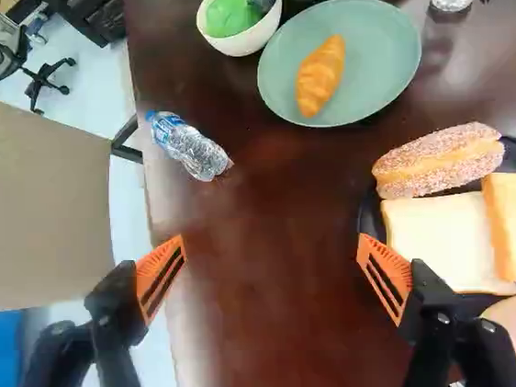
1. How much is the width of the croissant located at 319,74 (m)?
0.066
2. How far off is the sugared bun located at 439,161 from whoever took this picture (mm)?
221
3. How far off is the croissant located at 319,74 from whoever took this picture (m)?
0.324
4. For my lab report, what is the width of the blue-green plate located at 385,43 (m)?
0.254
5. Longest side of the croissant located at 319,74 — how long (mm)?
136
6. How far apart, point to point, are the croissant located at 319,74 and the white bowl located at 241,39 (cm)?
16.5
